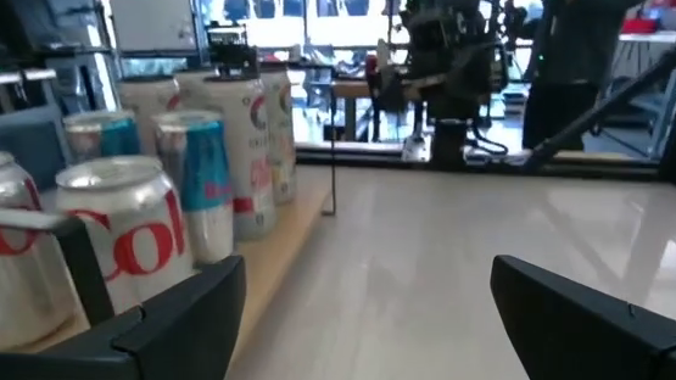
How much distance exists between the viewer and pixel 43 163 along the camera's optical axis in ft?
7.930

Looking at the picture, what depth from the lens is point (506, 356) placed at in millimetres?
314

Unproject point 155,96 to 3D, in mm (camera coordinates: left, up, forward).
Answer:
(169, 86, 365)

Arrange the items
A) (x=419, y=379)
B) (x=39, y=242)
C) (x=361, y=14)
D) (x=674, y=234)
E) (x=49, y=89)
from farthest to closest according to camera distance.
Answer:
(x=361, y=14)
(x=49, y=89)
(x=674, y=234)
(x=419, y=379)
(x=39, y=242)

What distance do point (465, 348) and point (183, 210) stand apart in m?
0.256

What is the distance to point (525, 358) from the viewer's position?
91mm

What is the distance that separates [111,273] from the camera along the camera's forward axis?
0.217 m

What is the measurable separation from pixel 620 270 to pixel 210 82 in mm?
453

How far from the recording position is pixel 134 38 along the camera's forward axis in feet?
11.230

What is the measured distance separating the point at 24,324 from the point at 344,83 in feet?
6.502

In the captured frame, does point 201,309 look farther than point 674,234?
No

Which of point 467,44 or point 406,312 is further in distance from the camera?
point 467,44

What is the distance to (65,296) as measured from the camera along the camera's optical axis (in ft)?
0.914

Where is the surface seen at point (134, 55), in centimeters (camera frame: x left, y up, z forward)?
(178.5, 117.9, 345.9)

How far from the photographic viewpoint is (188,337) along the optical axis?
0.236 feet

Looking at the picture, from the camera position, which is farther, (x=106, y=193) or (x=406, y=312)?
(x=406, y=312)

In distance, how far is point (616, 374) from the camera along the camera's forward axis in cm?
6.5

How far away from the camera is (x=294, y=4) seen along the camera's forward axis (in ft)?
11.183

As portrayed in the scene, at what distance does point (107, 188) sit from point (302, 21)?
11.598 feet

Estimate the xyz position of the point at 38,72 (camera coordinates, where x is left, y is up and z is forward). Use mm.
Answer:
(2120, 831, 2764)

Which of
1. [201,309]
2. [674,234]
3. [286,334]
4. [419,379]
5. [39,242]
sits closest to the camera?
[201,309]

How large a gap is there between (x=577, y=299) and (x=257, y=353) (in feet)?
0.991

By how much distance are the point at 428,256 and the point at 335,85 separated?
1.769 metres
